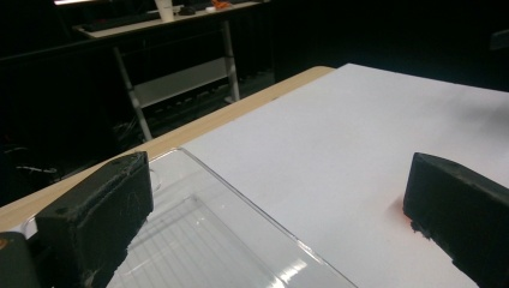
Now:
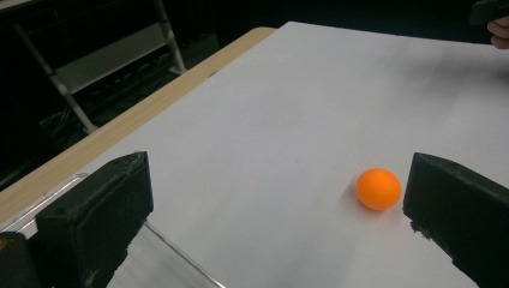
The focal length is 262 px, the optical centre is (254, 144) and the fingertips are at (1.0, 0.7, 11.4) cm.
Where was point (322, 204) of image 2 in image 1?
[369, 210]
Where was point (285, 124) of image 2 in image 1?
[339, 144]
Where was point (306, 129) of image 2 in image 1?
[359, 150]
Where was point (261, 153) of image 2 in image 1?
[315, 164]
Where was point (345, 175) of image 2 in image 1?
[393, 190]
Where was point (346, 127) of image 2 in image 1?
[397, 153]
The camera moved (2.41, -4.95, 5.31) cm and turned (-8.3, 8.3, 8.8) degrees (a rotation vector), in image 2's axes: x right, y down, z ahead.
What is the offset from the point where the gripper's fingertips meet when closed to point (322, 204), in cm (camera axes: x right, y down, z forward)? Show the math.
Match in image 1: (369, 210)
Lens distortion: small
With the camera's turn undone = (369, 210) rotated by (8.3, -8.3, -8.8) degrees = (330, 154)
Parallax in y = 154 - 204 = -50 px
Pixels from centre = 154 - 144 = 10 px
Depth = (focal length * move down - pixels from centre * move ahead) / parallax = (262 * (-4.95) - 10 * 5.31) / (-50) = (-1296.9 - 53.1) / (-50) = -1350 / (-50) = 27.0 cm
Right of the camera = (x - centre x) * depth / focal length = (322 - 254) * 27.0 / 262 = 7.0 cm
Down from the camera = (y - centre y) * depth / focal length = (204 - 144) * 27.0 / 262 = 6.2 cm
From the fingertips = (right, down, depth) - fingertips = (7.0, 6.2, 27.0) - (1.0, 0.7, 11.4) = (6.0, 5.5, 15.6) cm
Between the fingers? no
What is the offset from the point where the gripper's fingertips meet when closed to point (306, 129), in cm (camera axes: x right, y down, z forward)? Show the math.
Match in image 1: (359, 150)
Lens distortion: small
With the camera's turn undone = (359, 150) rotated by (8.3, -8.3, -8.8) degrees = (315, 100)
Parallax in y = 100 - 129 = -29 px
Pixels from centre = 100 - 144 = -44 px
Depth = (focal length * move down - pixels from centre * move ahead) / parallax = (262 * (-4.95) - (-44) * 5.31) / (-29) = (-1296.9 - (-233.64)) / (-29) = -1063.26 / (-29) = 36.7 cm
Right of the camera = (x - centre x) * depth / focal length = (306 - 254) * 36.7 / 262 = 7.3 cm
Down from the camera = (y - centre y) * depth / focal length = (129 - 144) * 36.7 / 262 = -2.1 cm
From the fingertips = (right, down, depth) - fingertips = (7.3, -2.1, 36.7) - (1.0, 0.7, 11.4) = (6.3, -2.8, 25.3) cm
Between the fingers? no
